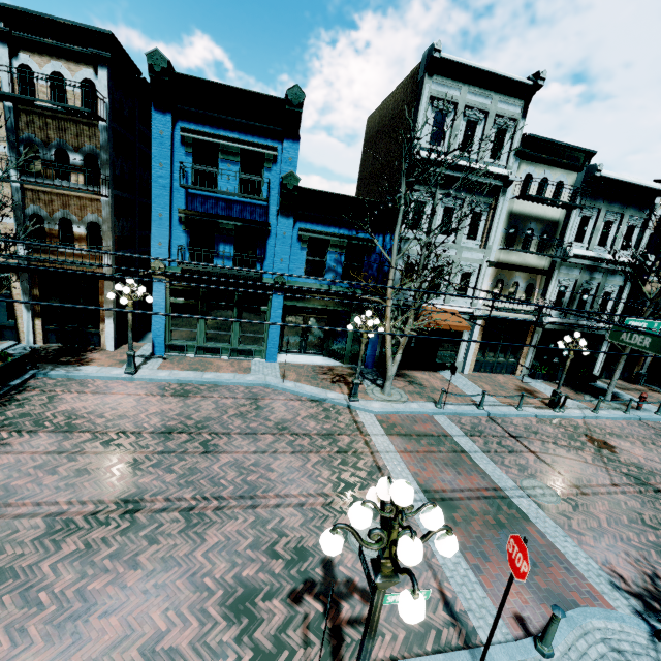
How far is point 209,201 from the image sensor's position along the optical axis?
45.3 ft

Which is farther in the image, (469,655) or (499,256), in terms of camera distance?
(499,256)

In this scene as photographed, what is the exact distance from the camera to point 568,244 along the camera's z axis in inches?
705

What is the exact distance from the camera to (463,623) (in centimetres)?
579

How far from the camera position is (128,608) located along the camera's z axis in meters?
5.27

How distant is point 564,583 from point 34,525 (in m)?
10.7

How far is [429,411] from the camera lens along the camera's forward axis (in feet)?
43.5

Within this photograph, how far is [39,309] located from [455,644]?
1753cm

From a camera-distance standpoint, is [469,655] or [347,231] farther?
[347,231]

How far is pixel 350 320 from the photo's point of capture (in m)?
16.3

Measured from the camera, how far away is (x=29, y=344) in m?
13.9

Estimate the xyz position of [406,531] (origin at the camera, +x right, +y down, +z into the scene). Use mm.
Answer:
(790, 2092, 3441)

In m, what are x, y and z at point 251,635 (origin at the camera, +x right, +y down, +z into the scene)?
(-1.23, 4.76, 5.16)

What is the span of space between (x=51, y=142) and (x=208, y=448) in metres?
12.8

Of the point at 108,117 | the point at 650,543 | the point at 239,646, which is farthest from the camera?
the point at 108,117

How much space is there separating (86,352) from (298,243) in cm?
1027

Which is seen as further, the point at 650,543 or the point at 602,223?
the point at 602,223

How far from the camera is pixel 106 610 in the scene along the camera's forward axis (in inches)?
205

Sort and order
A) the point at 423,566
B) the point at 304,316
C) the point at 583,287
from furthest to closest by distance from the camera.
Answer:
1. the point at 583,287
2. the point at 304,316
3. the point at 423,566

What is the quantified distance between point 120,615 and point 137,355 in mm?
11142

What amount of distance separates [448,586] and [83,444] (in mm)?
9362

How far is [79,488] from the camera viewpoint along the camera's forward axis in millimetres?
7395

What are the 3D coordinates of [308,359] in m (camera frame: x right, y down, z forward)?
(-1.13, 1.50, 16.84)
